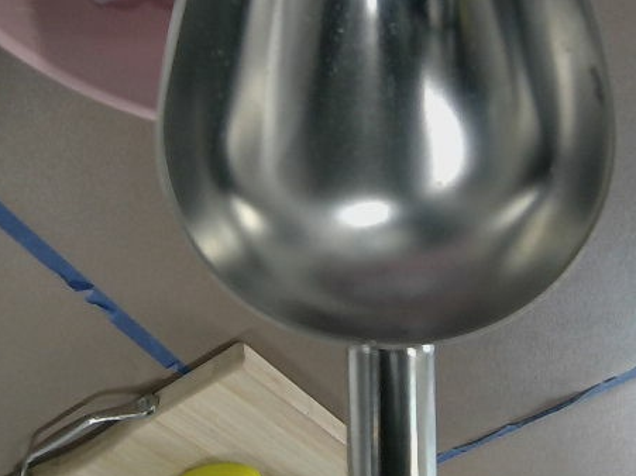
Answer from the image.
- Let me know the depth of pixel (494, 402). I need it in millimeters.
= 446
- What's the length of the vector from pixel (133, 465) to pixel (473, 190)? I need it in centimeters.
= 36.3
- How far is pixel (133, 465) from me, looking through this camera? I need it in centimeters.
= 40.4
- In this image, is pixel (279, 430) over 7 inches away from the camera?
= Yes.
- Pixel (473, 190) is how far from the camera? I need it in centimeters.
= 9.9
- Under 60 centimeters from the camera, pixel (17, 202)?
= Yes.
